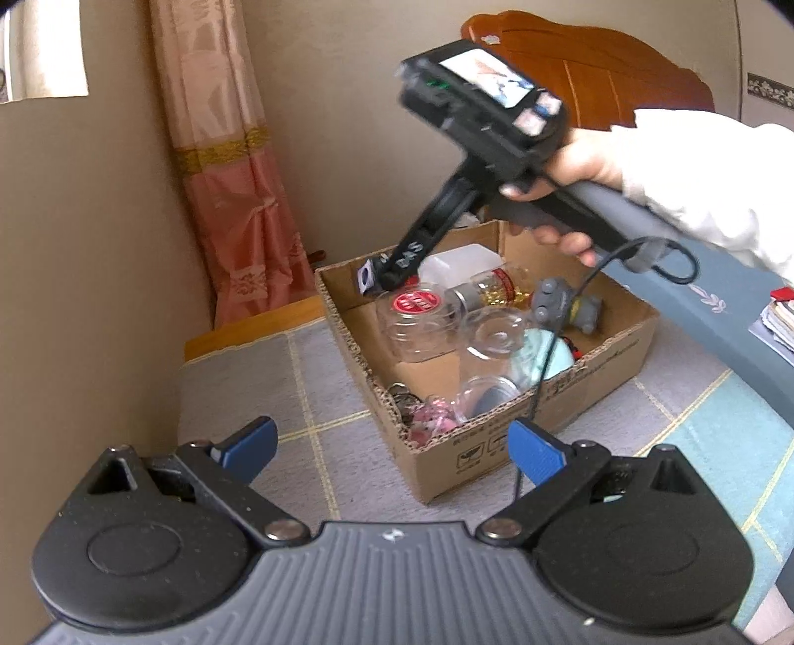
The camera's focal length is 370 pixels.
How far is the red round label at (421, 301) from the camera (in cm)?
33.9
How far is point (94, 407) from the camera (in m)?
0.247
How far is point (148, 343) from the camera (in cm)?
40.9
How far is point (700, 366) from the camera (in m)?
0.303
